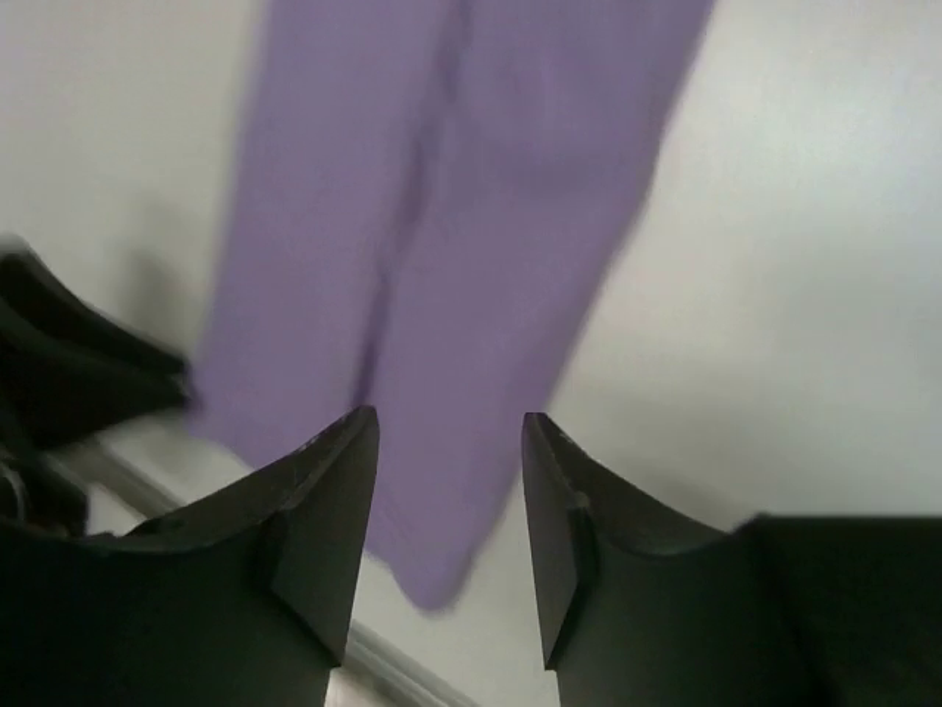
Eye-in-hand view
Could you estimate how far the lavender cloth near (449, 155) is from the fingertips of the gripper?
(A) 4.0 cm (B) 7.5 cm (C) 14.0 cm
(C)

